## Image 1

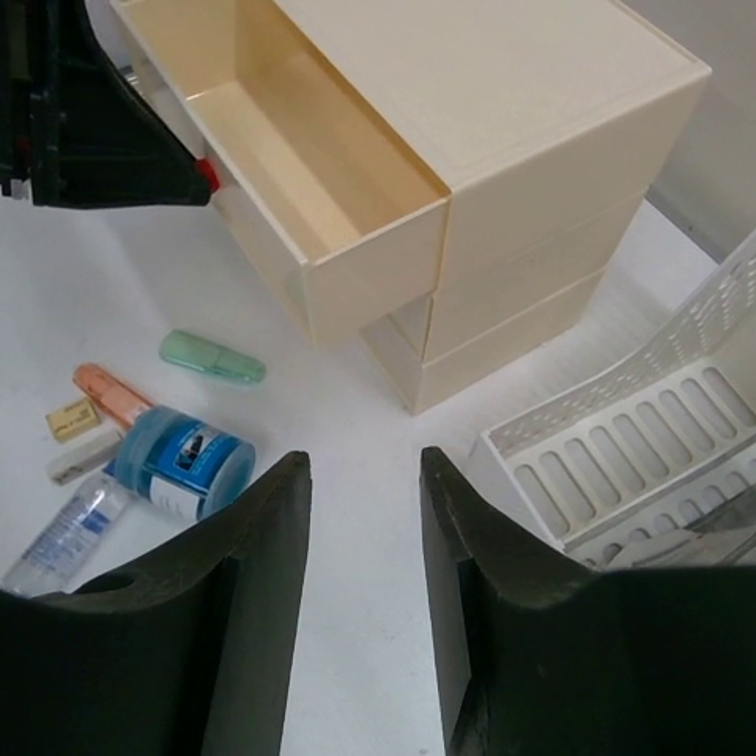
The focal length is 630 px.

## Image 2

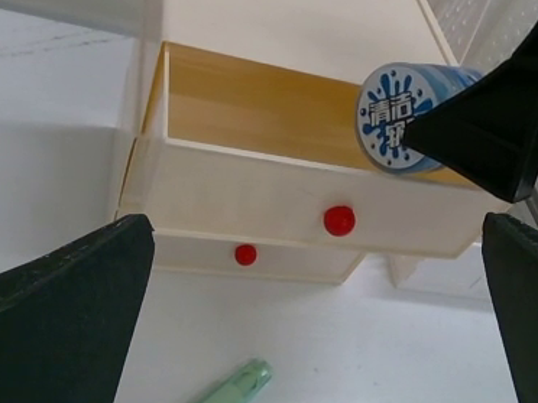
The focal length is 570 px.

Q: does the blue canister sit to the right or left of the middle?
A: Right.
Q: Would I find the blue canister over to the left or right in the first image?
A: Left.
